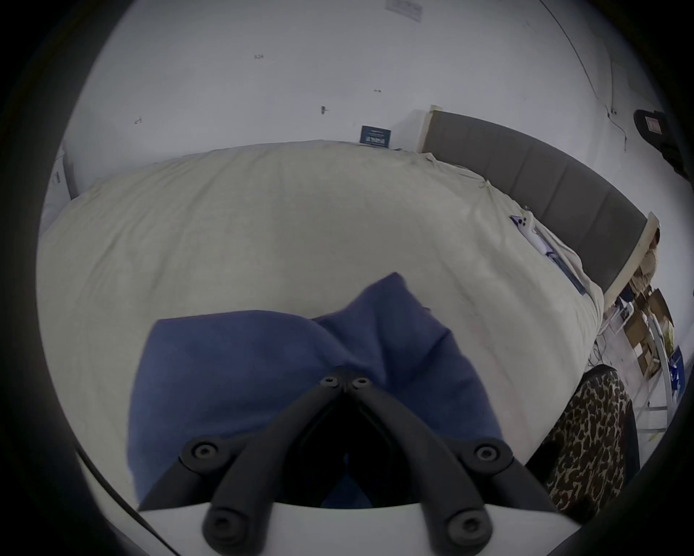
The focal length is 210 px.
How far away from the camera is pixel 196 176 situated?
14.44 inches

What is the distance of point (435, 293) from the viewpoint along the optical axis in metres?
0.21

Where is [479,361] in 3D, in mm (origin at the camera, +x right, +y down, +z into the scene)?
(125, 79, 159)

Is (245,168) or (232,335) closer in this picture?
(232,335)

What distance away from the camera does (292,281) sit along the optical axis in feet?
0.63

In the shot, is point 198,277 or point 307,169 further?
point 307,169

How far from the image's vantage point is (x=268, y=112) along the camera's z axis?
0.71m

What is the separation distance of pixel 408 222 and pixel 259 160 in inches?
17.71

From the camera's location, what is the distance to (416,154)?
88.0 cm

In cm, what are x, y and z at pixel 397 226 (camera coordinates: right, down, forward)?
(7.7, -8.0, 30.2)

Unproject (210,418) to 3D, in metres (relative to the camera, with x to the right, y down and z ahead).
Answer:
(-0.087, 0.089, 0.091)

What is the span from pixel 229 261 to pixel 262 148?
66.5 centimetres

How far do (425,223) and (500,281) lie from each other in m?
0.16

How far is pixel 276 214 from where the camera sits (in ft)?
0.89

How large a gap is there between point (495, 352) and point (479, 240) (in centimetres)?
23.5

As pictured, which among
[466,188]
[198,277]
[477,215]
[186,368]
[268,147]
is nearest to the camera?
[186,368]

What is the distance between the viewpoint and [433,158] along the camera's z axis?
807 mm

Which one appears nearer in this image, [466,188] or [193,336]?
[193,336]

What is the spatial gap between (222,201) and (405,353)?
337 millimetres

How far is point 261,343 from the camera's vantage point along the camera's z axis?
128mm

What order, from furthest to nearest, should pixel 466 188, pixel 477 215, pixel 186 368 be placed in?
pixel 466 188 → pixel 477 215 → pixel 186 368

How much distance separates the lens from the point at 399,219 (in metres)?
0.32

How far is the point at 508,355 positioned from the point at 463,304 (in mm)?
80
